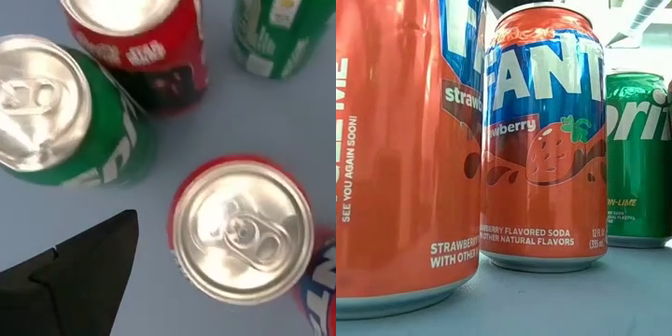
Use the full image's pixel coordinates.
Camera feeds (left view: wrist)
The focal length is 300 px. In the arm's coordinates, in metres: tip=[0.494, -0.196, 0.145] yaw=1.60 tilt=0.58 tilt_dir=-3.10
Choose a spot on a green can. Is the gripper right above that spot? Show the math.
Green can: at (49, 106)
Spot straight below the gripper: (237, 224)
Offset right in the picture ≈ -0.073 m
Offset up in the picture ≈ 0.044 m
Picture right, in the arm's axes = (cos(yaw), sin(yaw)) = (cos(1.60), sin(1.60)) = (-0.029, 1.000)
Picture up, in the arm's axes = (-sin(yaw), cos(yaw)) = (-1.000, -0.029)
Move = offset right × picture right + offset up × picture up = -0.073 × (-0.029, 1.000) + 0.044 × (-1.000, -0.029) = (-0.042, -0.074) m
New position = tip + move = (0.494, -0.196) + (-0.042, -0.074) = (0.452, -0.270) m
Distance to move = √((-0.042)² + (-0.074)²) = 0.085 m
Lined up (within 0.02 m)? 0.085 ≥ 0.02, so no
